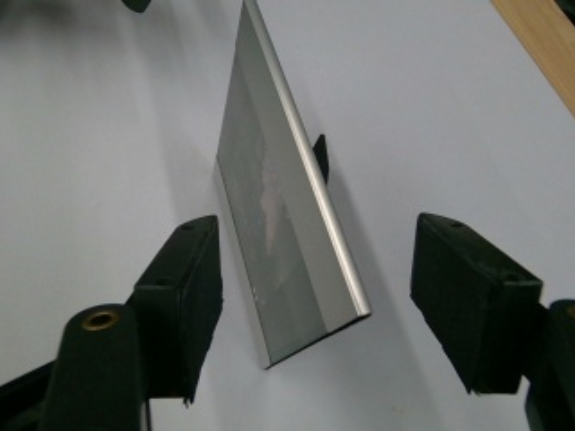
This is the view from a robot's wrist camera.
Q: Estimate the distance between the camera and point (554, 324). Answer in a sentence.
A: Along the camera's viewing axis, point (554, 324) is 6.5 cm out.
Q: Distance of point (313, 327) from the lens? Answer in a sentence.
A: The scene depth at point (313, 327) is 16.6 cm.
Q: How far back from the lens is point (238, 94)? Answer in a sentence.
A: The z-distance from the camera to point (238, 94) is 22.8 cm.
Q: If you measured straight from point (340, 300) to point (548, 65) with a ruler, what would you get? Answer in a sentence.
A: From point (340, 300) to point (548, 65) it is 41.7 cm.
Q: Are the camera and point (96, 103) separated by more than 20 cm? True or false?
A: True
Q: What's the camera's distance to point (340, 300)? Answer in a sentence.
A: In this image, the depth of point (340, 300) is roughly 13.8 cm.
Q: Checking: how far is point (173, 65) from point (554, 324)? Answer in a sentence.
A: The distance of point (173, 65) from point (554, 324) is about 37.2 cm.
